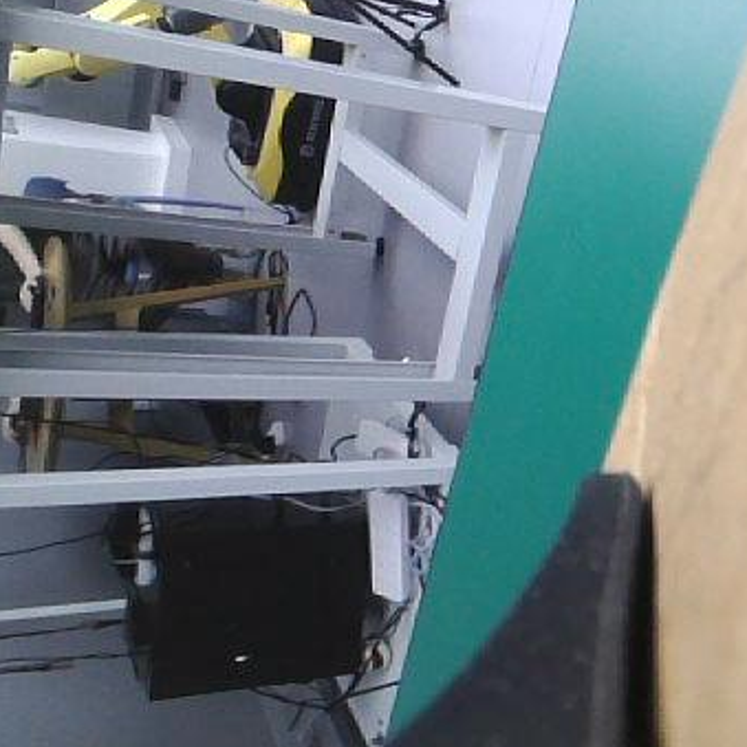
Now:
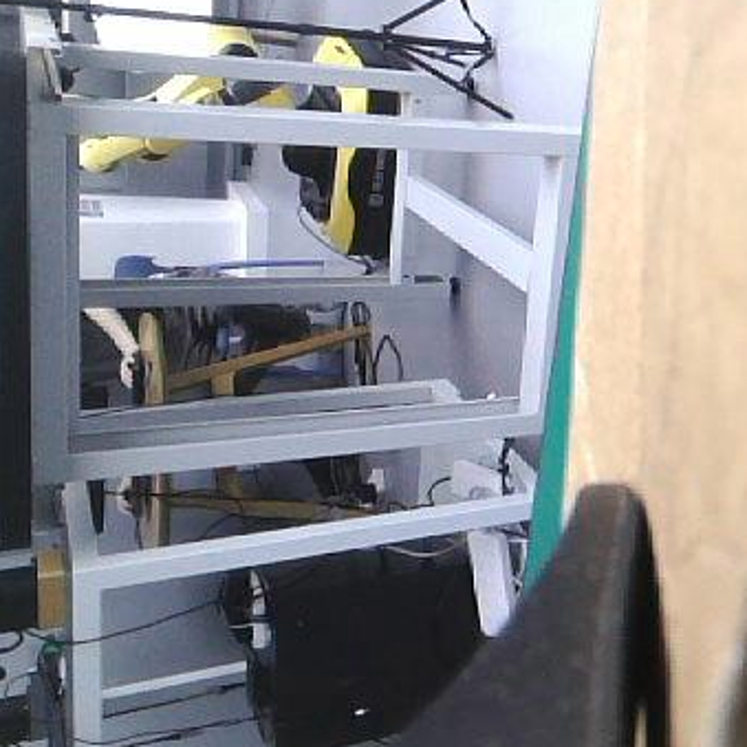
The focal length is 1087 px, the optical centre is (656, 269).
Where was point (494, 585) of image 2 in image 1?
[390, 546]
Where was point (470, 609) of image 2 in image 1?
[363, 567]
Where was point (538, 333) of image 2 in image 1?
[463, 299]
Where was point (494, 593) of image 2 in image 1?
[389, 554]
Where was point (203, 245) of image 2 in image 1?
[120, 176]
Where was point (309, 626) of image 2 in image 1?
[196, 568]
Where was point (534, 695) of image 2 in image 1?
on the gripper
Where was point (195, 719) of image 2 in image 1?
[67, 650]
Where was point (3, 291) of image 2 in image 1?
out of view
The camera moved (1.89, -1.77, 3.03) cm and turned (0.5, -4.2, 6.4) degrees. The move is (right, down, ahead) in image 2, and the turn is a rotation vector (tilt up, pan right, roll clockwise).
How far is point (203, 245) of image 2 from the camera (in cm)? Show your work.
In image 1: (120, 176)
Lens distortion: small
Corrected for the turn = (120, 176) rotated by (-0.5, 4.2, -6.4) degrees = (210, 242)
Disparity in x = 210 - 203 = 7 px, too small to triangulate
Estimated depth ≈ 432.8 cm
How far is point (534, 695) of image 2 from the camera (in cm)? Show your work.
In image 1: it moves with the camera, so can't triangulate
Estimated depth ≈ 7.5 cm
